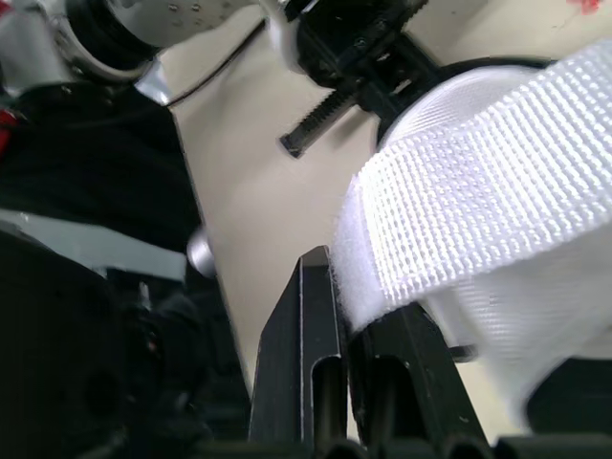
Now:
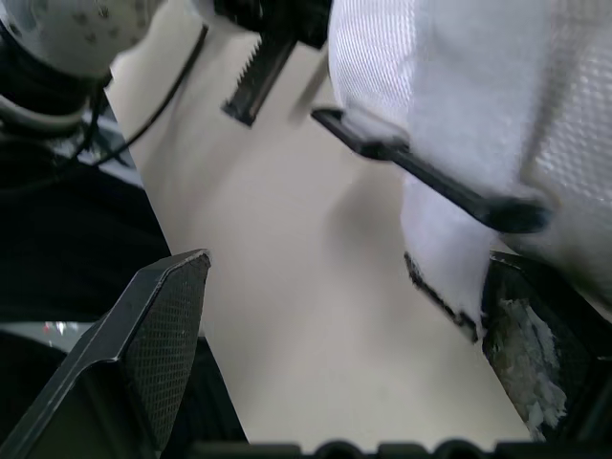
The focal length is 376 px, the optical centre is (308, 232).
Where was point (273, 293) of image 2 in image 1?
hidden
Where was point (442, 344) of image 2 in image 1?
hidden
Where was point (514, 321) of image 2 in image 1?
on the gripper
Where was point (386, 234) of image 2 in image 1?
hidden
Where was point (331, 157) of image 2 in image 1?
hidden
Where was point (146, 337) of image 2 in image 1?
on the gripper
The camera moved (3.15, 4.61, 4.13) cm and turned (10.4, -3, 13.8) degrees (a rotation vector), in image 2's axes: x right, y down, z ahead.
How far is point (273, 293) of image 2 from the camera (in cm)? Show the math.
In image 1: hidden, so can't triangulate
Depth by eye ≈ 16.1 cm
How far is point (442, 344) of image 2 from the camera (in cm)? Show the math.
In image 1: hidden, so can't triangulate
Depth by eye ≈ 10.4 cm
